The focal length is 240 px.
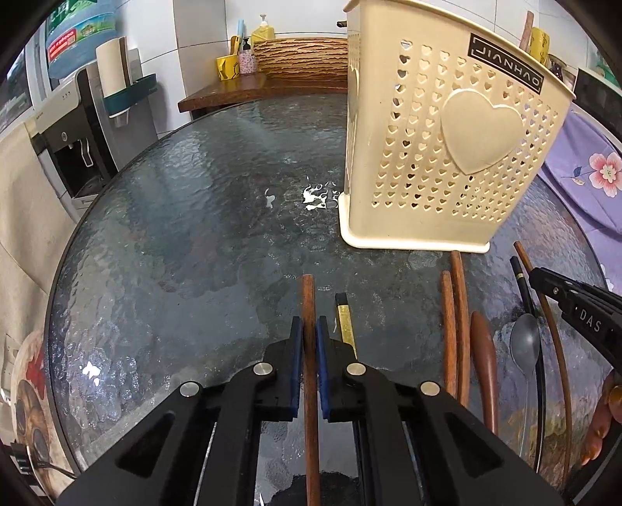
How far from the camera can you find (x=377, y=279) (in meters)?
0.15

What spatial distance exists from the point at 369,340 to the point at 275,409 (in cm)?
7.9

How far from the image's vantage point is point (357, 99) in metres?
0.09

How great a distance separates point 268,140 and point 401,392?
0.995 feet

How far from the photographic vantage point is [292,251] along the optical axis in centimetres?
16.6

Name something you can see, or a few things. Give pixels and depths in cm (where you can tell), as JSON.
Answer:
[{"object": "wooden spoon", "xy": [484, 358], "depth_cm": 10.3}, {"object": "round textured glass table", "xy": [194, 214]}, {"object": "cream perforated utensil holder", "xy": [447, 136], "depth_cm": 9.3}, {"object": "black-and-gold chopstick", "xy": [345, 321], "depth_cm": 12.6}, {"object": "brown wooden chopstick", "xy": [308, 292], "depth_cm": 14.1}, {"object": "grey metal spoon", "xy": [525, 343]}]

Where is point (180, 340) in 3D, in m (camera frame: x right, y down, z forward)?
(-0.079, 0.048, 0.125)

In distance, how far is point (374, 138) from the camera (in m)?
0.10

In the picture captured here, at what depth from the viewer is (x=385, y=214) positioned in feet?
0.47

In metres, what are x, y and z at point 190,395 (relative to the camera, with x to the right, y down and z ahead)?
(-0.037, 0.041, 0.059)

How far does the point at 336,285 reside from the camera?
0.490 feet

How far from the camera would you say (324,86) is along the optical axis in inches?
19.66

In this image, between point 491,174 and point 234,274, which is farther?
point 234,274

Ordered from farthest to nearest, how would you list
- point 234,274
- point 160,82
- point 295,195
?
point 160,82 → point 295,195 → point 234,274

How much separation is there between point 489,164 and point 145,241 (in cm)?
26.3

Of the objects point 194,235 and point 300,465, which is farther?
point 194,235

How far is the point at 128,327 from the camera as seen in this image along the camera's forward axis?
127 mm

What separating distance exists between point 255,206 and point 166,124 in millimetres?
768
